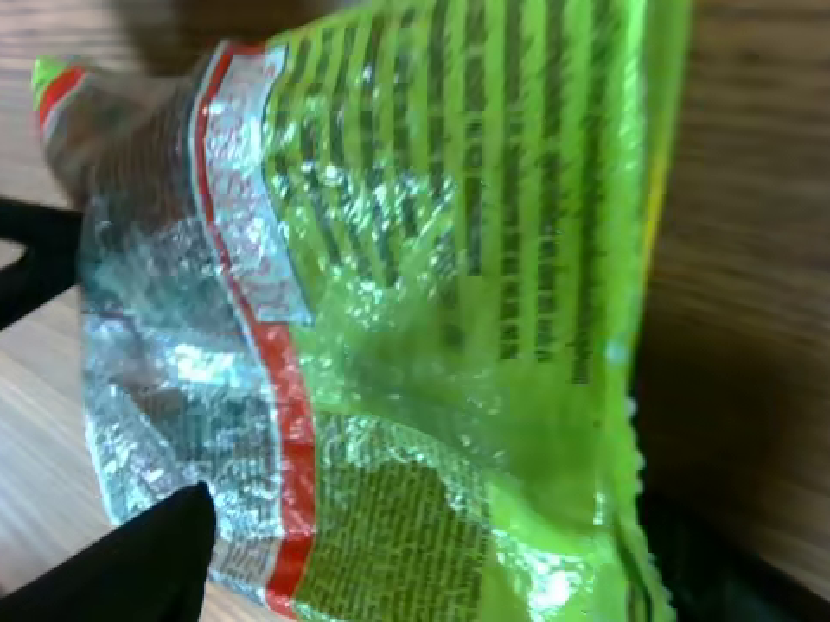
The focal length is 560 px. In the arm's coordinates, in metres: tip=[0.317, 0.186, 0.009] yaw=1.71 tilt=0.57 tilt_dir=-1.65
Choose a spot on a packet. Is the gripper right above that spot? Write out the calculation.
Packet: at (367, 197)
Where the gripper would land: (433, 501)
Error right in the image ≈ -0.007 m
Error up in the image ≈ 0.052 m
Image right, in the arm's axes = (cos(yaw), sin(yaw)) = (cos(1.71), sin(1.71)) = (-0.139, 0.990)
Image up, in the arm's axes = (-sin(yaw), cos(yaw)) = (-0.990, -0.139)
Move = error right · image right + error up · image up = -0.007 · (-0.139, 0.990) + 0.052 · (-0.990, -0.139) = (-0.051, -0.014) m
New position = tip + move = (0.317, 0.186) + (-0.051, -0.014) = (0.266, 0.172) m
Length of the move = √((-0.051)² + (-0.014)²) = 0.053 m
Lined up (within 0.02 m)? 0.053 ≥ 0.02, so no
